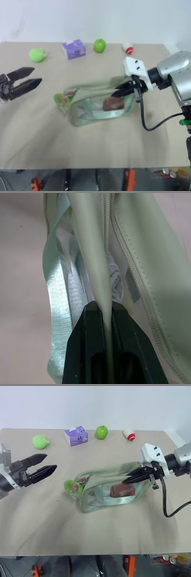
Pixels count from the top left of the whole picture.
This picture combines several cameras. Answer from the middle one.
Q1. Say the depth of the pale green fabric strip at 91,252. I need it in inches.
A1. 3.2 inches.

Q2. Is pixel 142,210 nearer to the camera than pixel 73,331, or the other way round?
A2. Pixel 73,331.

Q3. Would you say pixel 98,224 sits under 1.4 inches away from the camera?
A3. Nope.

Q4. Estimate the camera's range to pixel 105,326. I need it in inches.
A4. 2.9 inches.

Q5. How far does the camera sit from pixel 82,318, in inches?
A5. 2.9 inches.

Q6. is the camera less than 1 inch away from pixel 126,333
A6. Nope.

